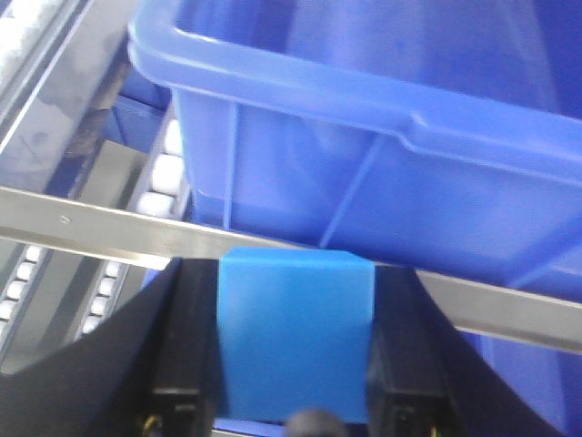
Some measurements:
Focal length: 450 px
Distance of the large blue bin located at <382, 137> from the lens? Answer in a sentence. The distance between the lens and the large blue bin located at <382, 137> is 20.4 centimeters.
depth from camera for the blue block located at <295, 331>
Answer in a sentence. From the viewpoint of this photo, the blue block located at <295, 331> is 10.1 centimeters away.
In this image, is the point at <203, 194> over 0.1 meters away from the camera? yes
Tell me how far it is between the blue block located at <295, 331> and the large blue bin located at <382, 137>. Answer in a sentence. The Euclidean distance from the blue block located at <295, 331> to the large blue bin located at <382, 137> measures 12.6 centimeters.
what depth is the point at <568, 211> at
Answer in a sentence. The distance from the camera to the point at <568, 211> is 24.4 centimeters.
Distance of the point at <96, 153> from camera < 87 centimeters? yes
